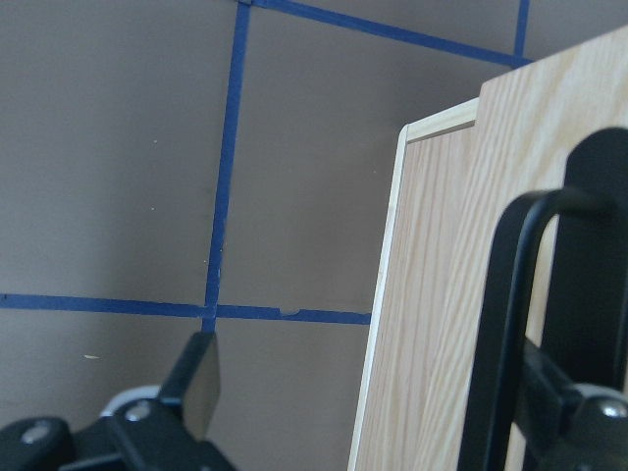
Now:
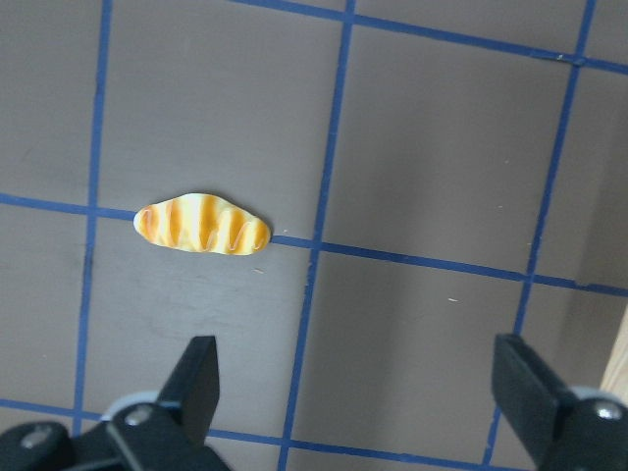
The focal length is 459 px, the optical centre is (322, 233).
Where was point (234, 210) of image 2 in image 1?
out of view
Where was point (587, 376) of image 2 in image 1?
[315, 440]
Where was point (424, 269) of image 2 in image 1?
[36, 312]
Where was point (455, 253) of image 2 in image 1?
[86, 283]
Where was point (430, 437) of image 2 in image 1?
out of view
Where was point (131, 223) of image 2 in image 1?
out of view
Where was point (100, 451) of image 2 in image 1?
on the gripper
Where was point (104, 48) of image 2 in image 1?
out of view
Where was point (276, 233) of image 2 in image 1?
out of view
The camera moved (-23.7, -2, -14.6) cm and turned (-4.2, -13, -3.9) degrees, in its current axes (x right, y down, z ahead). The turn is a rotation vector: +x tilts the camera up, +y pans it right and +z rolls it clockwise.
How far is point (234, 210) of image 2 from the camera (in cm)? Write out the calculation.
Same point in image 1: out of view, so can't triangulate
Depth by eye ≈ 46.6 cm
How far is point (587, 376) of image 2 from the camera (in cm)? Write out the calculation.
Same point in image 1: (315, 440)
Lens distortion: small
With the camera's turn undone = (315, 440) rotated by (4.2, 13, 3.9) degrees = (406, 407)
Disparity in x = 406 - 587 = -181 px
Pixels from centre = 406 - 322 = 84 px
Depth = (focal length · move right - pixels from centre · move ahead) / disparity = (459 · (-23.7) - 84 · (-14.6)) / (-181) = (-10878.3 - (-1226.4)) / (-181) = -9651.9 / (-181) = 53.3 cm
